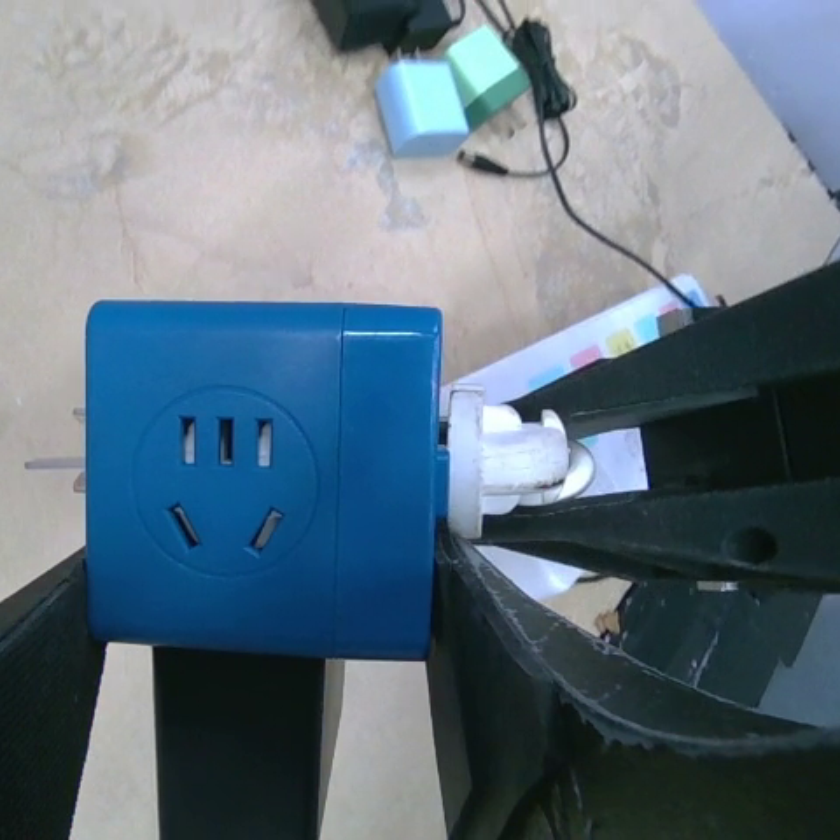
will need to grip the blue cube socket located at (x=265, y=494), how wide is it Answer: 57 millimeters
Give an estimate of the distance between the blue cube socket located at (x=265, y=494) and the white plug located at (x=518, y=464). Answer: 58 millimeters
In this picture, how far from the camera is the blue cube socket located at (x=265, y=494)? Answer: 120 millimeters
